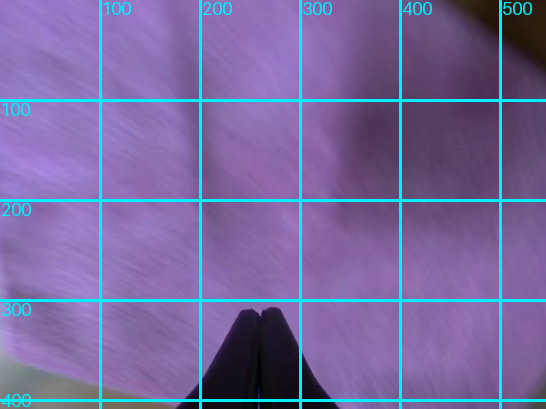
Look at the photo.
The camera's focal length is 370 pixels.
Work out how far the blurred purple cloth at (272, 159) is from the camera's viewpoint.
16.5 centimetres
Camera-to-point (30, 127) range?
15.0 centimetres
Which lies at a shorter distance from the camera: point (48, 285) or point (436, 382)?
Point (48, 285)
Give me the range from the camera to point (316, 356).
21.1 centimetres
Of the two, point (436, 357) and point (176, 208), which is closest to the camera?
Point (176, 208)
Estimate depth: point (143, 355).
19.8 centimetres
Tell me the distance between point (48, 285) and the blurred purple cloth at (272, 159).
12.8 centimetres
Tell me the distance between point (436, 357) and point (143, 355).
16.8 centimetres
